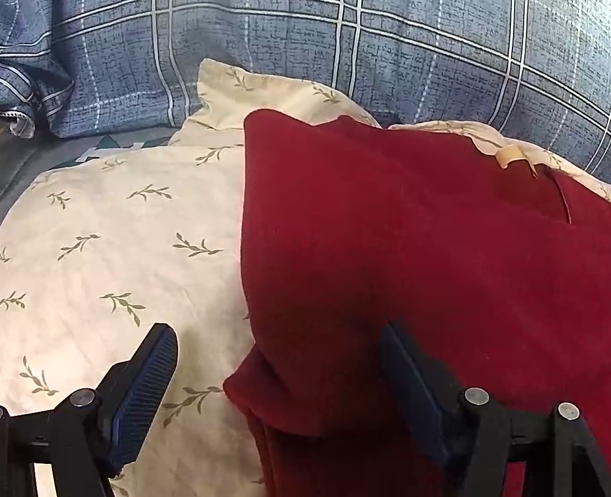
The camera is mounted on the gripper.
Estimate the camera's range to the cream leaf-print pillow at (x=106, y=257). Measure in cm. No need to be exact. The cream leaf-print pillow at (x=106, y=257) sits about 15 cm away.
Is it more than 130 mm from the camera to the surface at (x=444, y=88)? Yes
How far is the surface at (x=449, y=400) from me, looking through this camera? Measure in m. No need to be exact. 0.08 m.
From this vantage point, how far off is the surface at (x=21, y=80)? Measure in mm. 189 mm.
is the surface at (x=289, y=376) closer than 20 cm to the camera Yes
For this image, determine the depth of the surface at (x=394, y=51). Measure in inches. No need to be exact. Somewhere near 9 in.
